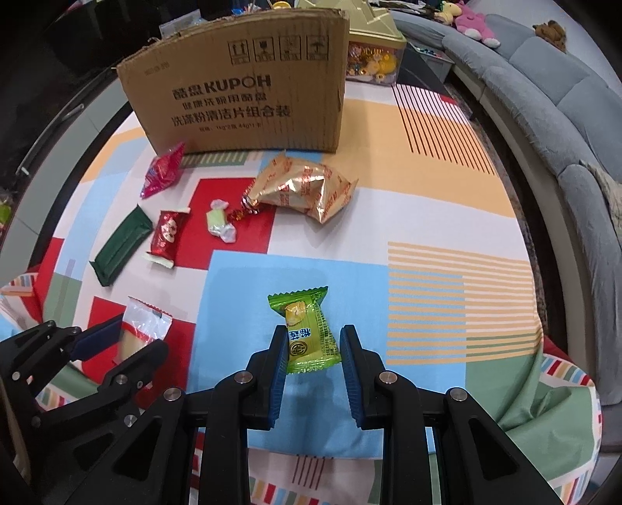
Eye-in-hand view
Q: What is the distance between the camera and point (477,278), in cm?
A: roughly 18.6 cm
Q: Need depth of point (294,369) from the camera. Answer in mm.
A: roughly 109 mm
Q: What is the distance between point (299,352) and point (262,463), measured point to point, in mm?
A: roughly 115 mm
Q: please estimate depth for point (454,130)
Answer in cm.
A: roughly 27.6 cm
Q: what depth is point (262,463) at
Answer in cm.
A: roughly 13.3 cm
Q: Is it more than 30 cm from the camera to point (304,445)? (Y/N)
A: N
